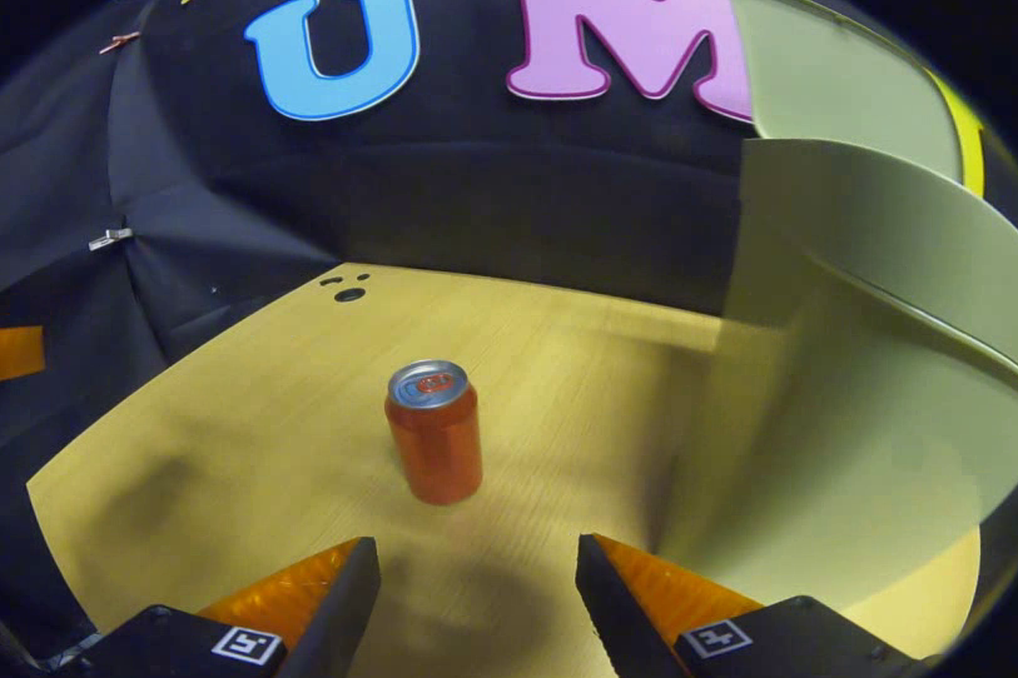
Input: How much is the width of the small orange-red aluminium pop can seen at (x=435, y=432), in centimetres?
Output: Probably around 5.9 cm.
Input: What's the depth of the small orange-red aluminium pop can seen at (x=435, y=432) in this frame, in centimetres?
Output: It's about 26.3 cm away.
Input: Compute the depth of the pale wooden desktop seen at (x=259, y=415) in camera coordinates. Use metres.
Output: Approximately 0.428 m.
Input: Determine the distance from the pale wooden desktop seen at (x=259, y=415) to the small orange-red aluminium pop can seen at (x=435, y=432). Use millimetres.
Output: Around 280 mm.
